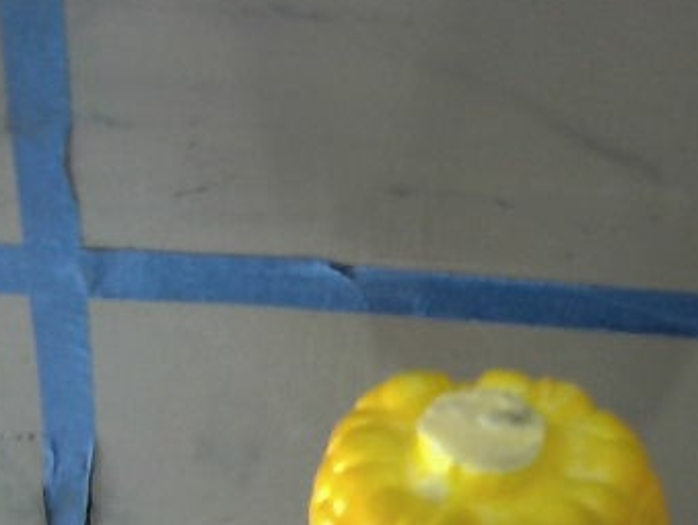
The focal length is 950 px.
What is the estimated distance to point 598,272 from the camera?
0.172 m

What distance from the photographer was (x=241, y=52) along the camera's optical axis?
0.504 feet

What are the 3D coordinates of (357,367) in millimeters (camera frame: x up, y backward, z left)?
(-20, -183, -2)

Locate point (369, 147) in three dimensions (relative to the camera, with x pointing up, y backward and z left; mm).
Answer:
(20, -161, -4)

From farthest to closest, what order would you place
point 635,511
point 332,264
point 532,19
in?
point 332,264 > point 532,19 > point 635,511

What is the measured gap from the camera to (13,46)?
15.4 cm

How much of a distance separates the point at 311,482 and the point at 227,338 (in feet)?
0.125

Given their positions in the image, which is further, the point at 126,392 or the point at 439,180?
the point at 126,392

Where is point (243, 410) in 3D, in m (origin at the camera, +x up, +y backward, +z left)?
(-0.029, -0.188, 0.020)

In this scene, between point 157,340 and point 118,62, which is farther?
point 157,340

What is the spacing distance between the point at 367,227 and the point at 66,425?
2.87 inches

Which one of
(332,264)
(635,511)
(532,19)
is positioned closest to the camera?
(635,511)

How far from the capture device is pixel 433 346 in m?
0.180

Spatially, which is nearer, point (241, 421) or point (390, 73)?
point (390, 73)

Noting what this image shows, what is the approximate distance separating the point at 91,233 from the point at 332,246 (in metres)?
0.042

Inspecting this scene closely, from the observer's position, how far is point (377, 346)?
0.180 meters

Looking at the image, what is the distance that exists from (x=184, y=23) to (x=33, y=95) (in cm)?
2.8

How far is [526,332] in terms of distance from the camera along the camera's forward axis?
178 mm

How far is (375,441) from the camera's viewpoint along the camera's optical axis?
122 mm

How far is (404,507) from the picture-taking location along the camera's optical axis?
113 mm

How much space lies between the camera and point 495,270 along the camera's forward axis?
172 mm

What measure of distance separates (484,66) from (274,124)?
0.036 metres
